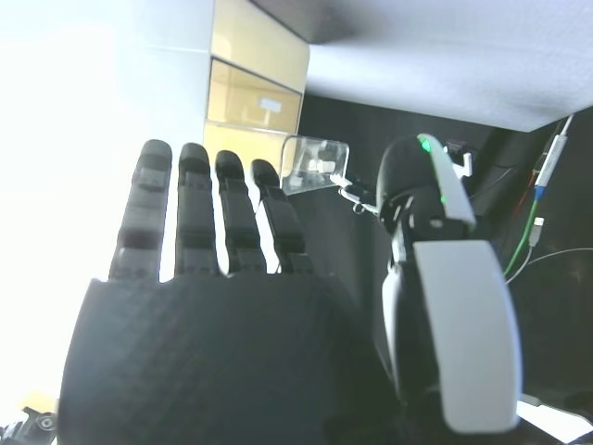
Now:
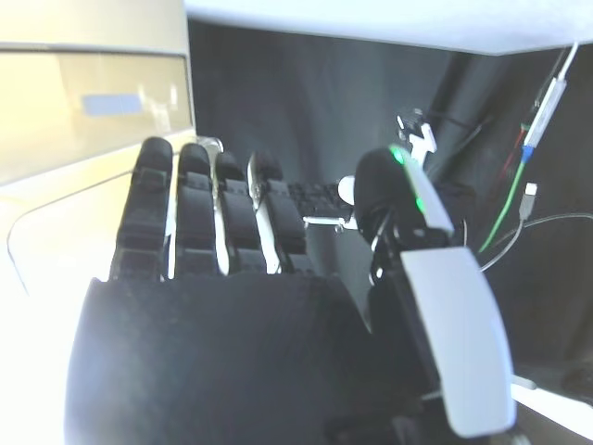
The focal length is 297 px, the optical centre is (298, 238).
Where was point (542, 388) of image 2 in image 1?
[546, 405]
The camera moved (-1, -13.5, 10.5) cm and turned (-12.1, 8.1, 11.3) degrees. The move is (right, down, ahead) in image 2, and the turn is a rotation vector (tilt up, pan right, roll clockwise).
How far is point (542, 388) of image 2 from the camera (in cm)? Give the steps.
Match in image 1: (546, 405)
Lens distortion: too large to triangulate
Depth by eye ≈ 40.5 cm
